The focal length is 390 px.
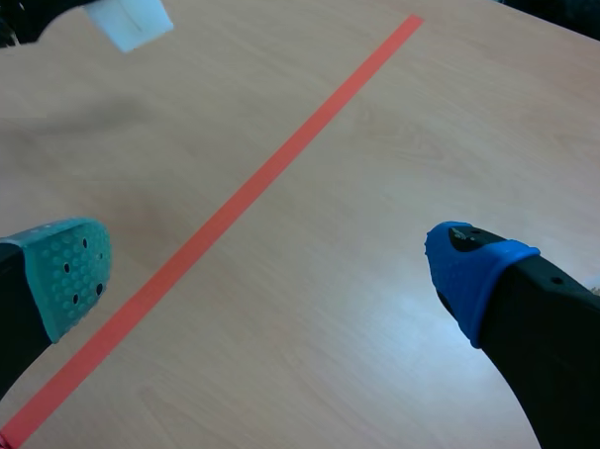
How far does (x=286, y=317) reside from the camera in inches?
12.39

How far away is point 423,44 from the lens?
1.548ft

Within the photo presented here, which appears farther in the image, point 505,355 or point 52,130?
point 52,130

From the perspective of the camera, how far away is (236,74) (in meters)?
0.442

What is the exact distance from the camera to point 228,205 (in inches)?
14.28

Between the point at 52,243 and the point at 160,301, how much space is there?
0.247 m

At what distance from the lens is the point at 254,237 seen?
1.141 ft

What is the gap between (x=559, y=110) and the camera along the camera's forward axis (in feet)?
1.396

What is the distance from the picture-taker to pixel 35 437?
0.272 m

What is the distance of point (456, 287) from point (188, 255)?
0.914 ft

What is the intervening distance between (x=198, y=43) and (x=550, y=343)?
494 millimetres

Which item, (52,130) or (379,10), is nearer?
(52,130)

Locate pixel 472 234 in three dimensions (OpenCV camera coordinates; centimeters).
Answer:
(4.2, 0.3, 9.3)

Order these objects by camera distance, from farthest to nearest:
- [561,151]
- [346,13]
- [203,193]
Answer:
[346,13], [561,151], [203,193]

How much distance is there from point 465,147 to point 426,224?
10.5cm

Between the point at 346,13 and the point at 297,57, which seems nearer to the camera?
the point at 297,57

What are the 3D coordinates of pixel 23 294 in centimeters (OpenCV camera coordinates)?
(-5.8, 1.5, 8.1)

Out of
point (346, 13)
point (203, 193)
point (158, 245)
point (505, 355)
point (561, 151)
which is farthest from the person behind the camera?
point (346, 13)

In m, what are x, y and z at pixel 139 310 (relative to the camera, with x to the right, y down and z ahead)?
(-0.131, 0.070, 0.316)

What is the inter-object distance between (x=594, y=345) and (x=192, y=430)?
0.281 meters

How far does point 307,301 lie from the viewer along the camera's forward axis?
0.322 meters

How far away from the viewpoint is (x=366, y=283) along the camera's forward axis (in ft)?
1.081

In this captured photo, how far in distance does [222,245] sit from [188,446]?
0.157 m
